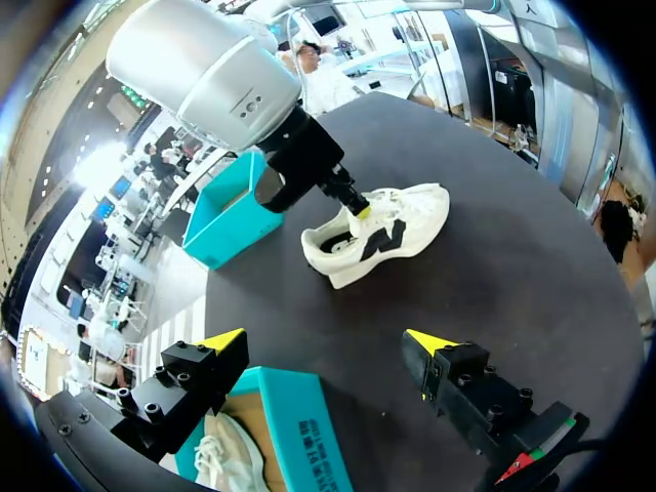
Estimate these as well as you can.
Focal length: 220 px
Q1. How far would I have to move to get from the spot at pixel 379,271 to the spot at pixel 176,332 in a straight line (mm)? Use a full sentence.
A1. The vector from the spot at pixel 379,271 to the spot at pixel 176,332 has a length of 2575 mm.

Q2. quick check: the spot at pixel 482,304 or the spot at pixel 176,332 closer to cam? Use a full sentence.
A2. Of the spot at pixel 482,304 and the spot at pixel 176,332, the lower depth value goes to the spot at pixel 482,304.

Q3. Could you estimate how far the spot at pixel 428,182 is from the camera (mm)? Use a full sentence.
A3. The spot at pixel 428,182 lies at roughly 439 mm from the camera.

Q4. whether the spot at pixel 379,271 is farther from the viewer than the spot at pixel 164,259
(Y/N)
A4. N.

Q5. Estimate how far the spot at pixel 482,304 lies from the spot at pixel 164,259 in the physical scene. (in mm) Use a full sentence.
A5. In the real scene, the spot at pixel 164,259 and the spot at pixel 482,304 are separated by 4572 mm, point to point.

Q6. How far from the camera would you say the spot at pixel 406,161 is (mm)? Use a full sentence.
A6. From where the picture was taken, the spot at pixel 406,161 is about 507 mm away.

